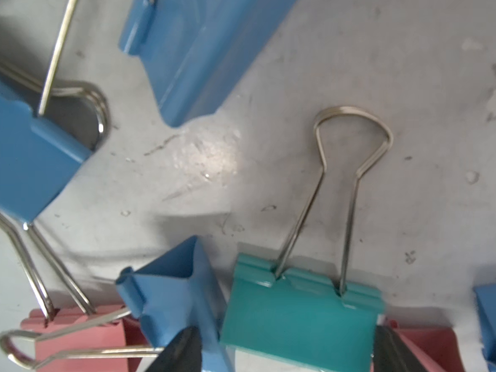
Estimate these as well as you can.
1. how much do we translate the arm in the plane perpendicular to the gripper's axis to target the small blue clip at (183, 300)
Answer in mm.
Left by 31 millimeters, up by 21 millimeters
